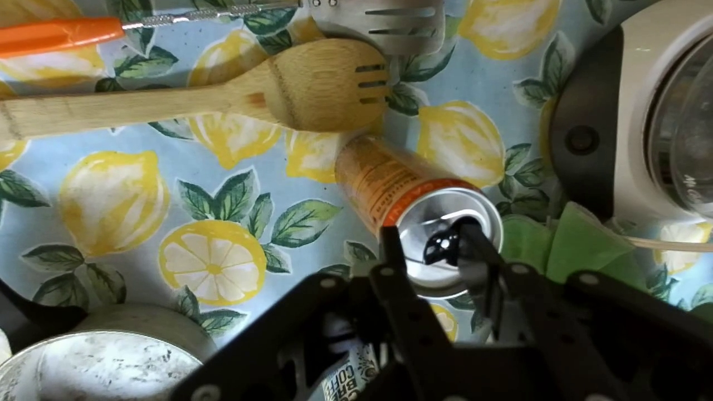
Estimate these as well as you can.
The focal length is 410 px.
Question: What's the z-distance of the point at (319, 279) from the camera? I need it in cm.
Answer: 12.0 cm

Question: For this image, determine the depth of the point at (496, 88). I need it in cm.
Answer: 32.3 cm

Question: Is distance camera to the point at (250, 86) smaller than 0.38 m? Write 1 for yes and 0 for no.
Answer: 1

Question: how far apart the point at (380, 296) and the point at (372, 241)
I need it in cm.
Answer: 23.3 cm

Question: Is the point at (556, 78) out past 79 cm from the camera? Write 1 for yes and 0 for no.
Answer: 0

